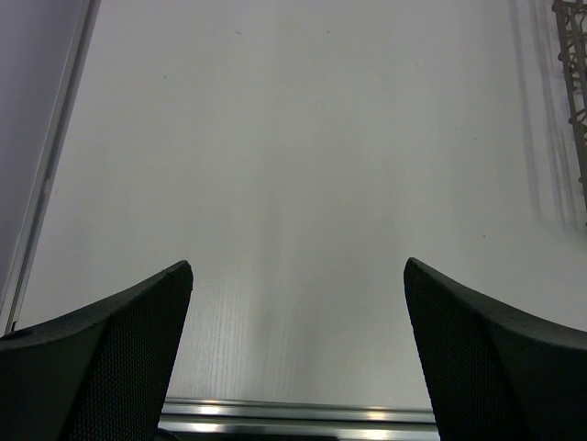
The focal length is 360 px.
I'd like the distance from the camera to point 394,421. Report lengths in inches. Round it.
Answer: 16
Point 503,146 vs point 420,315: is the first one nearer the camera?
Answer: No
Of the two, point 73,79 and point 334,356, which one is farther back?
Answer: point 73,79
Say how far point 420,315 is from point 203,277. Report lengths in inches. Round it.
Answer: 13
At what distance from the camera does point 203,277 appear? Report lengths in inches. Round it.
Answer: 16
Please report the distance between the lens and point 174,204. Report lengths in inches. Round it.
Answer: 17
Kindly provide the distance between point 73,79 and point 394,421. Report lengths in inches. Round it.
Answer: 23
